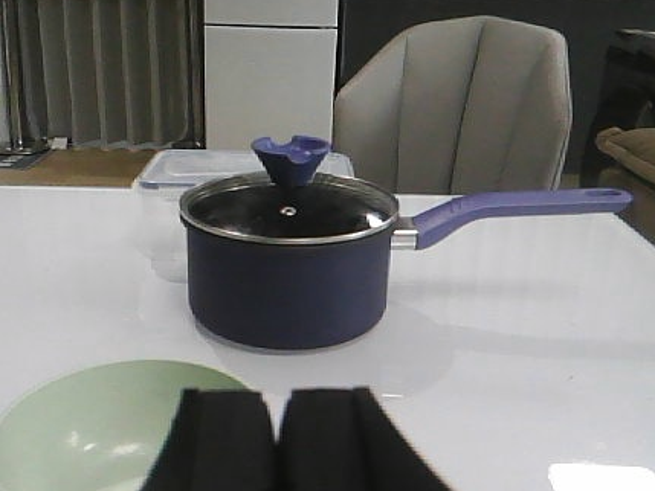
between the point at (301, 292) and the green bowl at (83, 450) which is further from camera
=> Looks like the point at (301, 292).
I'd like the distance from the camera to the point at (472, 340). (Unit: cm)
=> Approximately 59 centimeters.
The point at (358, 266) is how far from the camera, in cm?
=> About 55 centimeters from the camera.
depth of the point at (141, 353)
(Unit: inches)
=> Roughly 21 inches.
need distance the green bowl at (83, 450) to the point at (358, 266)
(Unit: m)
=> approx 0.23 meters
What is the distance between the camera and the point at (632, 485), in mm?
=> Roughly 438 millimeters.
